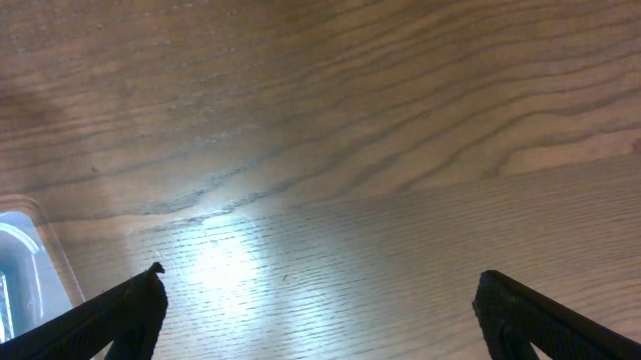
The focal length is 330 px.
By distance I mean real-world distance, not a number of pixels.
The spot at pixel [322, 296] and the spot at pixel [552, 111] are 22.0 cm apart.
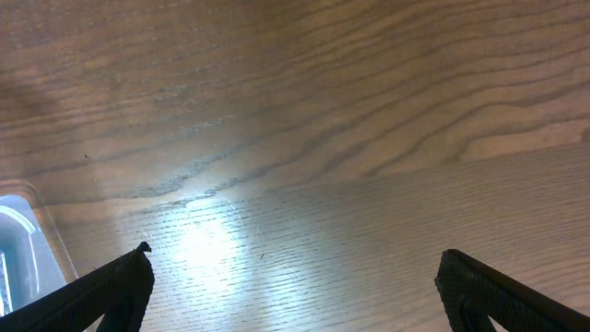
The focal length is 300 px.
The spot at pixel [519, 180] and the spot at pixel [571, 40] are 10.9 cm apart.
